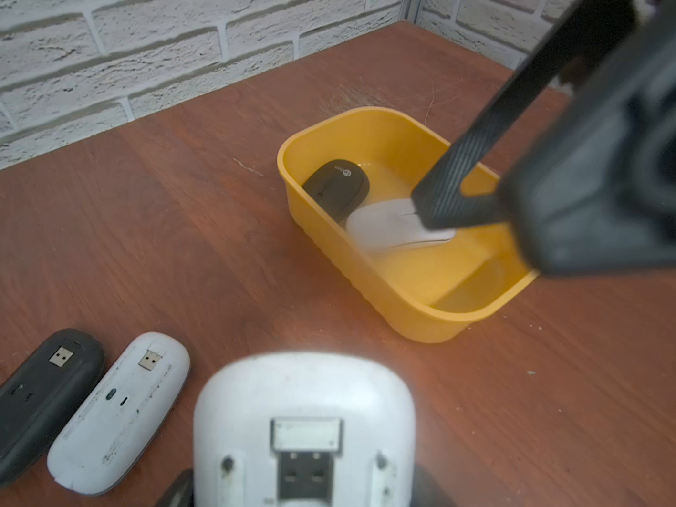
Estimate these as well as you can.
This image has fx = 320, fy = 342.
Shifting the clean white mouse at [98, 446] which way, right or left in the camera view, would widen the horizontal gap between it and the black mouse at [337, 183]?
left
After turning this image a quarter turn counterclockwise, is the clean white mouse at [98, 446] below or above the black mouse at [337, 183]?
below
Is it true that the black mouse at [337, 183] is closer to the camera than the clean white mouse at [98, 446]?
no
